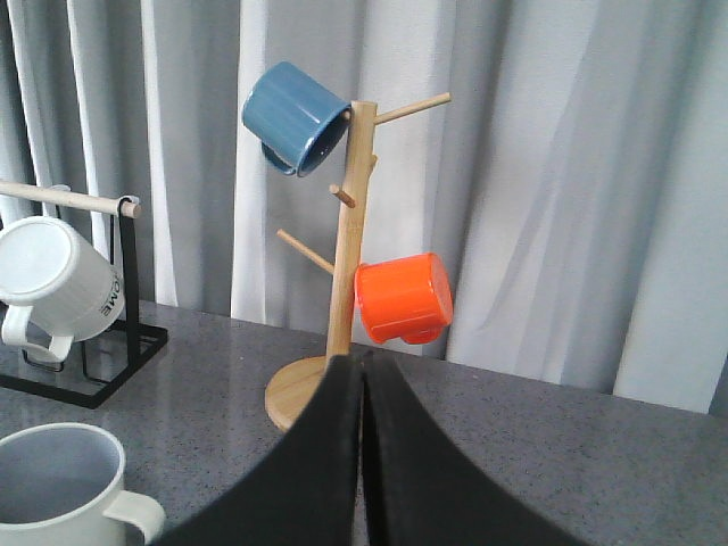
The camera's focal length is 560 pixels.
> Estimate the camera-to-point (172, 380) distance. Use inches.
Approx. 22.2 inches
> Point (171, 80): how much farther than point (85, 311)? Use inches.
Approx. 5.0 inches
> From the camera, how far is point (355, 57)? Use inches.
Approx. 23.3 inches
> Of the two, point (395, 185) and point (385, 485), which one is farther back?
Point (395, 185)
